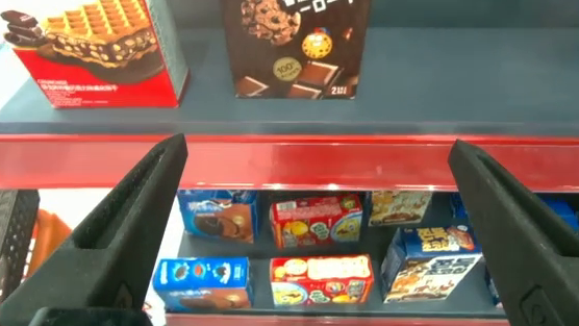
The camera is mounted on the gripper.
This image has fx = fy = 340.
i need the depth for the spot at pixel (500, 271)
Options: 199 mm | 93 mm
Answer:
93 mm
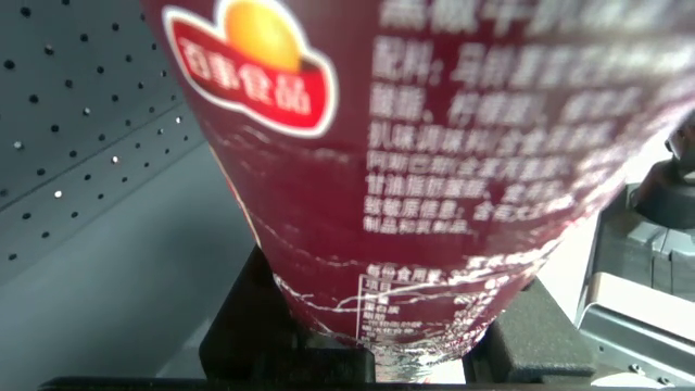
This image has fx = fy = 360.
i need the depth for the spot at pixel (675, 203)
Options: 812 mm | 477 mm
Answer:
477 mm
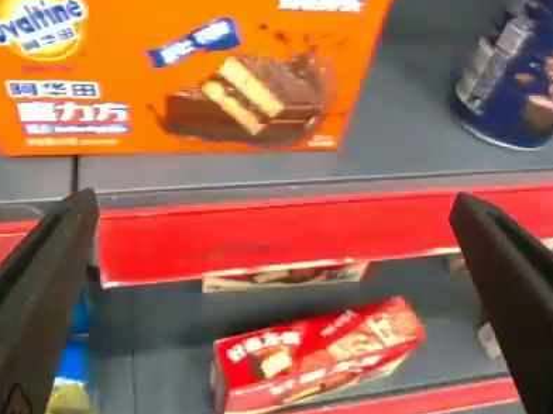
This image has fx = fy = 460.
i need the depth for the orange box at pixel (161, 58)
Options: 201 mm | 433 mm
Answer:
201 mm
